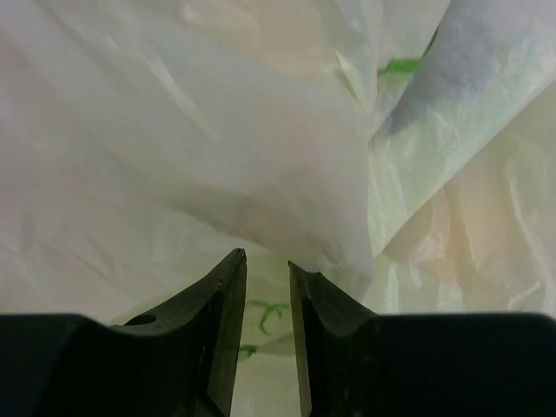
depth to the spot at 208,307: 0.085 m
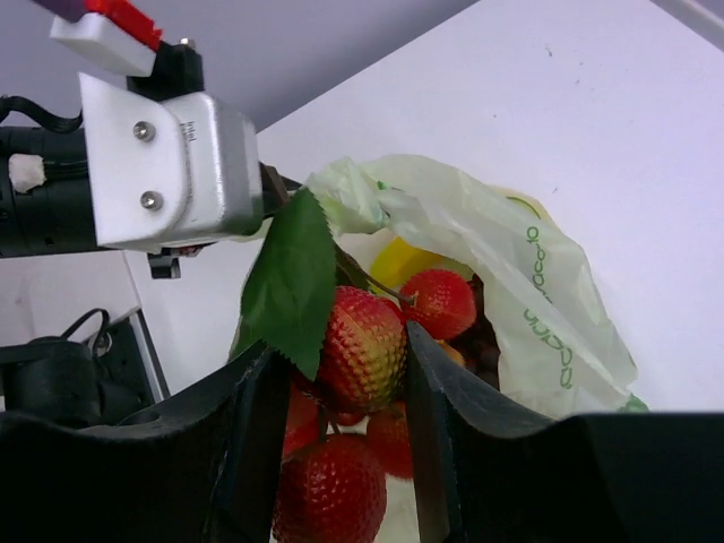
depth to the spot at 43,130: 0.189 m
